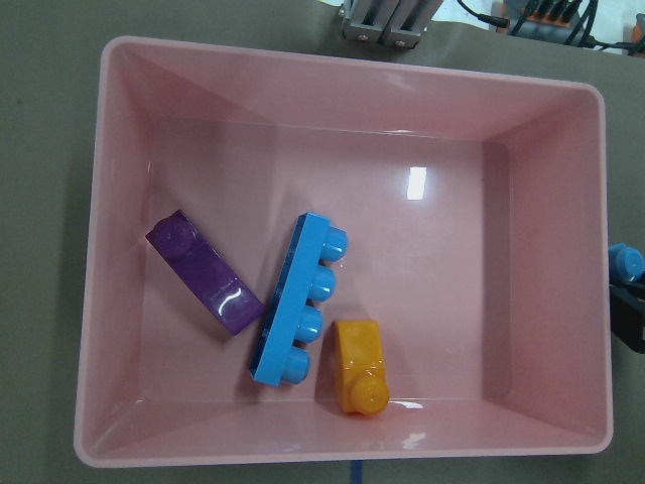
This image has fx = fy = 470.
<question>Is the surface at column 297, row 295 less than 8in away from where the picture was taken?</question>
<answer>No</answer>
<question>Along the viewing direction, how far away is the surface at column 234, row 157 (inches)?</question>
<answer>Approx. 14.8in</answer>
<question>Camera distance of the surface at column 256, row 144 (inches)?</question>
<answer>Approx. 15.0in</answer>
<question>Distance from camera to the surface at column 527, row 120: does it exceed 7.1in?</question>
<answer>Yes</answer>
